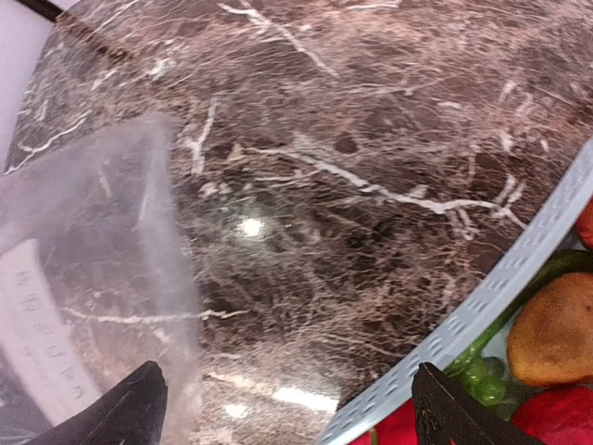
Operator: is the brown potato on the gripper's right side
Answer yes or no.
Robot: Yes
